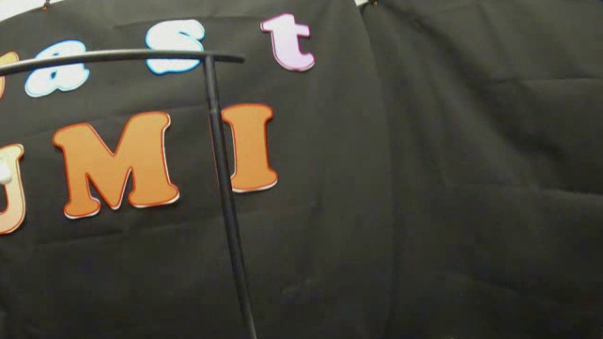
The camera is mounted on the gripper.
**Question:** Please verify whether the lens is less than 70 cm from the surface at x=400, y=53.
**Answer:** No

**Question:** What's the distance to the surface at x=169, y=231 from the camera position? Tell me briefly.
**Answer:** Around 88.3 cm.

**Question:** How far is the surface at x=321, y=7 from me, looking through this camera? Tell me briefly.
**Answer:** Around 115.3 cm.

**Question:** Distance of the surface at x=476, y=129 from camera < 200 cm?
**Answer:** Yes

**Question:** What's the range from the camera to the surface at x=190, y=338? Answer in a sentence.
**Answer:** It's roughly 89.0 cm from the lens.

